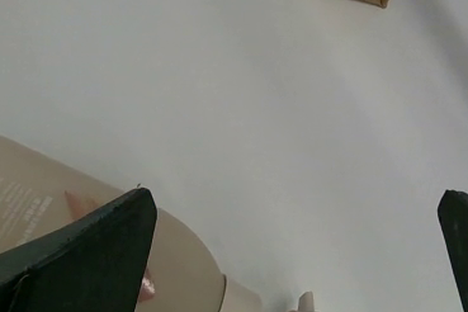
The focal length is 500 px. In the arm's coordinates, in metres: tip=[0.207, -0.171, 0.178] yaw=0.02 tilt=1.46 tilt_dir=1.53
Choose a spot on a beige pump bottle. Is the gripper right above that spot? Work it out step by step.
Beige pump bottle: at (1, 194)
Spot straight below the gripper: (184, 297)
Error right in the picture ≈ -0.087 m
Error up in the picture ≈ 0.031 m
Picture right, in the arm's axes = (cos(yaw), sin(yaw)) = (cos(0.02), sin(0.02)) = (1.000, 0.020)
Picture up, in the arm's axes = (-sin(yaw), cos(yaw)) = (-0.020, 1.000)
Move = error right * picture right + error up * picture up = -0.087 * (1.000, 0.020) + 0.031 * (-0.020, 1.000) = (-0.088, 0.029) m
Goal = tip + move = (0.207, -0.171) + (-0.088, 0.029) = (0.119, -0.142) m
Length of the move = sqrt((-0.088)^2 + 0.029^2) = 0.093 m
Lined up (within 0.02 m)? 0.093 >= 0.02, so no
